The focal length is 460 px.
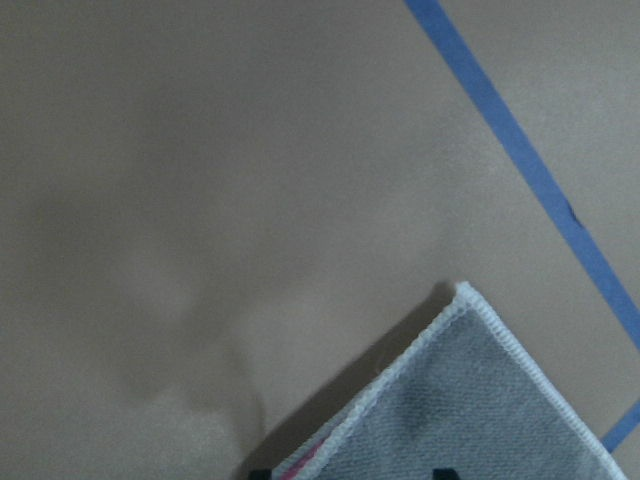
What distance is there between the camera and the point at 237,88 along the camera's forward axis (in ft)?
0.485

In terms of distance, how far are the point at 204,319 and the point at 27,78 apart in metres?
0.089

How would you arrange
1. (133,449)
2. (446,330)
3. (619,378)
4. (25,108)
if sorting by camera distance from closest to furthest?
(25,108) < (133,449) < (446,330) < (619,378)

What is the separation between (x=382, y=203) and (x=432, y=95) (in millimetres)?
42

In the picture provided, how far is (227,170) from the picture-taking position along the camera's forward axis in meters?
0.151

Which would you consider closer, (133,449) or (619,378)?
(133,449)

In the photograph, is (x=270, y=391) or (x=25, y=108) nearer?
(x=25, y=108)

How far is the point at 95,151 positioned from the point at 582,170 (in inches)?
6.96

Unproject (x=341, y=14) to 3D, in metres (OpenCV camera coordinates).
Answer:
(0.007, -0.075, 0.152)

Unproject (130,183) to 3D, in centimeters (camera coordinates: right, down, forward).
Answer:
(-5.9, -1.8, 14.4)

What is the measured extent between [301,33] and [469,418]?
0.157 m

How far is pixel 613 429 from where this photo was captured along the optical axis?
206 millimetres

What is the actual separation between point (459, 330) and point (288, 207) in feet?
0.270

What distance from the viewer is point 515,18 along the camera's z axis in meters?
0.167

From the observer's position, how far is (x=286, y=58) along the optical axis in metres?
0.150

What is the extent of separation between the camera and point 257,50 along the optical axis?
148 mm

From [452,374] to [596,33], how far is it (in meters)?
0.142

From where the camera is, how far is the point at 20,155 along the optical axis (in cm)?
13.6

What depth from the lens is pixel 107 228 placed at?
145 mm

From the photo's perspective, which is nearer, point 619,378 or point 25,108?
point 25,108

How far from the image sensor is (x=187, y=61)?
0.143 meters

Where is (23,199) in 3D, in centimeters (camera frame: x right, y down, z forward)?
(-8.8, -1.3, 13.8)

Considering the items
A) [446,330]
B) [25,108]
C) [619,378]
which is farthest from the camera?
[619,378]
